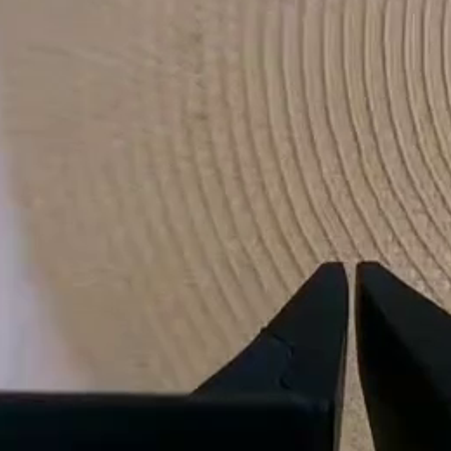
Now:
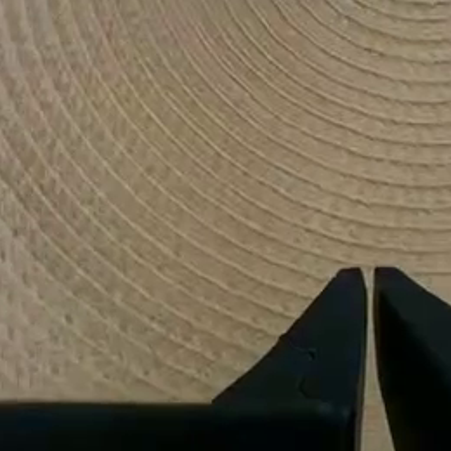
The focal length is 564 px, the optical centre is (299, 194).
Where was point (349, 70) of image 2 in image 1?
out of view
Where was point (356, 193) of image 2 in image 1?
out of view
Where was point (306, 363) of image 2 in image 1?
on the gripper
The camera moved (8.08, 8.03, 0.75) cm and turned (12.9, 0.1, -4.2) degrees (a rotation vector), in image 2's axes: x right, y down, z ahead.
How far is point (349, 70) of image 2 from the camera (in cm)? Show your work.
In image 1: out of view, so can't triangulate
Estimated depth ≈ 14.6 cm
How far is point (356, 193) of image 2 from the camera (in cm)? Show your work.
In image 1: out of view, so can't triangulate
Estimated depth ≈ 14.0 cm
